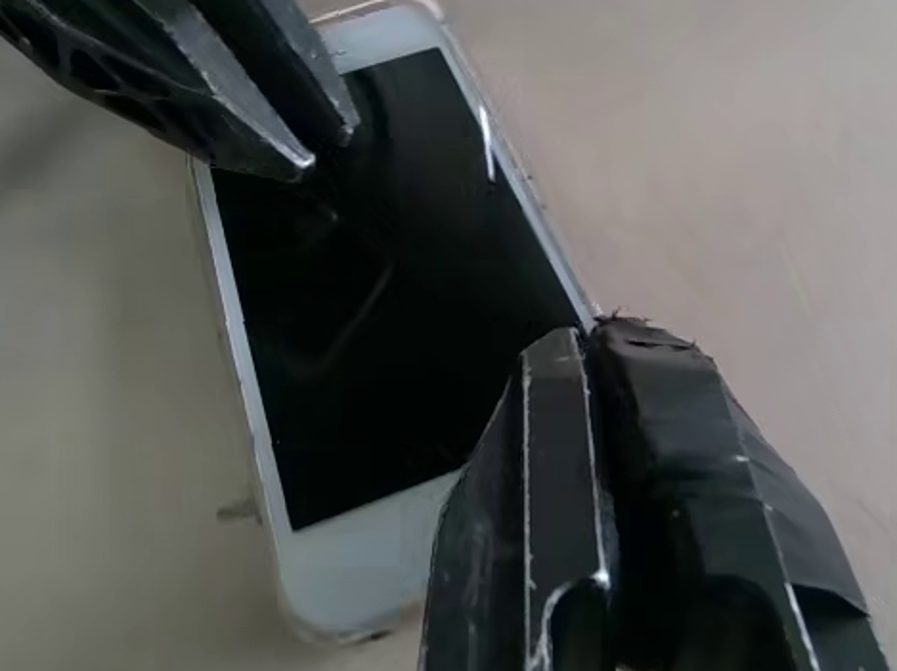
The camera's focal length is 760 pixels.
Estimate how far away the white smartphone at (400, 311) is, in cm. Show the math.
Real size: about 5.8 cm
Edge pixels: (229, 345), (572, 277)
Size in pixels = sqrt((572 - 229)^2 + (345 - 277)^2) = 350 px
Depth = focal length * real size / size in pixels = 760 * 5.8 / 350 = 12.6 cm
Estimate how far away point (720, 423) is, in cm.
6.8
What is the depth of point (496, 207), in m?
0.139
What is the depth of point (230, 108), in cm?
12.6
